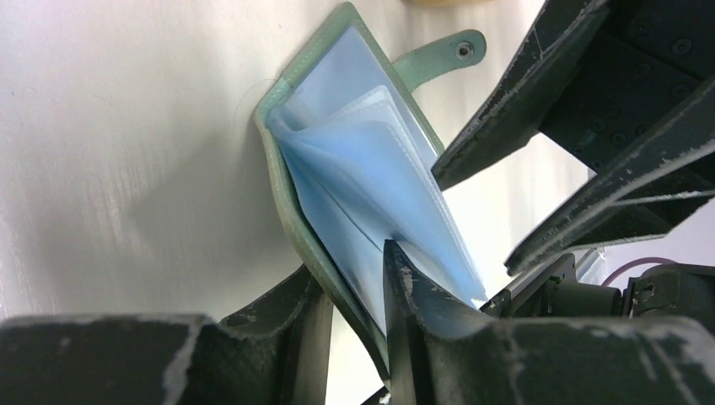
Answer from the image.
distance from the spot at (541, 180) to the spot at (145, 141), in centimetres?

37.4 cm

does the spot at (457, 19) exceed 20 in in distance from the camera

no

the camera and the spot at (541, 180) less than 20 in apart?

yes

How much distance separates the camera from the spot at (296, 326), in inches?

2.7 in

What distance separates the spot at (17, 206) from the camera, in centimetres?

9.4 cm

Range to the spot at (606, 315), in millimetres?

321 mm

